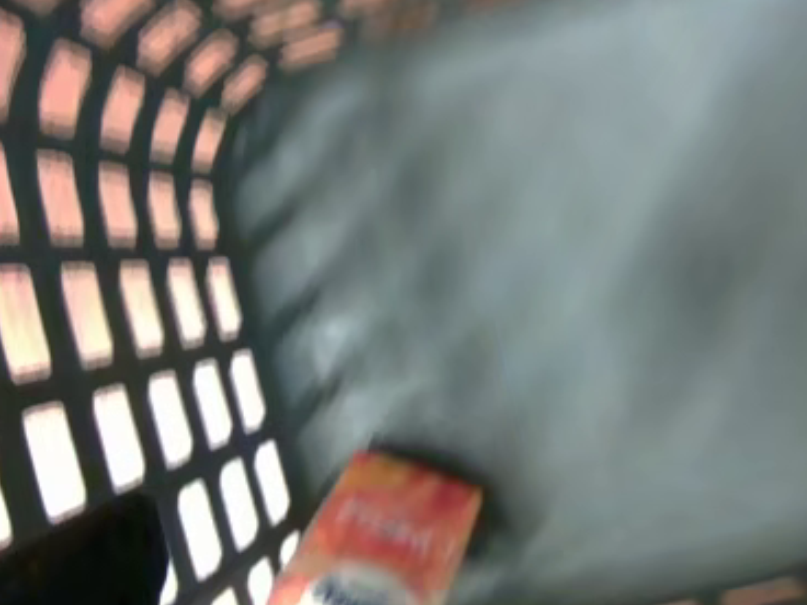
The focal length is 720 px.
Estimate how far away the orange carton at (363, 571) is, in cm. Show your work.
True size ≈ 4.9 cm
Edge pixels: (299, 550), (443, 598)
Size in pixels = √((443 - 299)² + (598 - 550)²) = 152 px
Distance from the camera = focal length · true size / size in pixels = 720 · 4.9 / 152 = 23.2 cm
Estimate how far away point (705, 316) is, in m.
0.274
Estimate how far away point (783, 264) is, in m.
0.271
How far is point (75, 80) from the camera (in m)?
0.199
